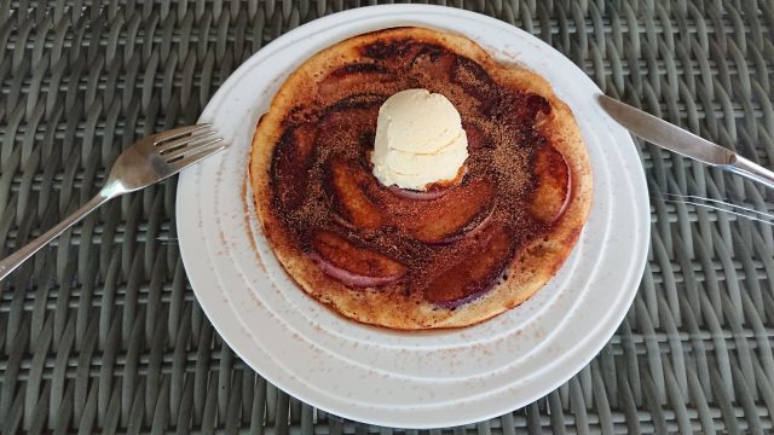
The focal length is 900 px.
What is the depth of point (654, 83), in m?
0.633
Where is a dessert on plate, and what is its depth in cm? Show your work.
Position in the image: (419, 180)
Edge pixels: (252, 151), (588, 209)
Size in pixels = sqrt((588 - 252)^2 + (209 - 151)^2) = 341 px
Real size ≈ 20.6 cm
Depth = focal length * real size / size in pixels = 900 * 20.6 / 341 = 54.4 cm
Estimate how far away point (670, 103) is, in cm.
62.4
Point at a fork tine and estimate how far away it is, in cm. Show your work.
Position in the image: (184, 141)
Edge pixels: (156, 150), (215, 131)
Size in pixels = sqrt((215 - 156)^2 + (150 - 131)^2) = 62 px
Real size ≈ 3.9 cm
Depth = focal length * real size / size in pixels = 900 * 3.9 / 62 = 56.6 cm
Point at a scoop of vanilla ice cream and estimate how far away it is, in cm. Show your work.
Position in the image: (417, 140)
Edge pixels: (403, 187), (433, 93)
Size in pixels = sqrt((433 - 403)^2 + (187 - 93)^2) = 99 px
Real size ≈ 5.8 cm
Depth = focal length * real size / size in pixels = 900 * 5.8 / 99 = 52.7 cm
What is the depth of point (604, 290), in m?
0.518
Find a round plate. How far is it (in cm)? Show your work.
Position in the image: (409, 357)
Edge pixels: (180, 233), (637, 280)
Size in pixels = sqrt((637 - 180)^2 + (280 - 233)^2) = 459 px
Real size ≈ 26.2 cm
Depth = focal length * real size / size in pixels = 900 * 26.2 / 459 = 51.4 cm
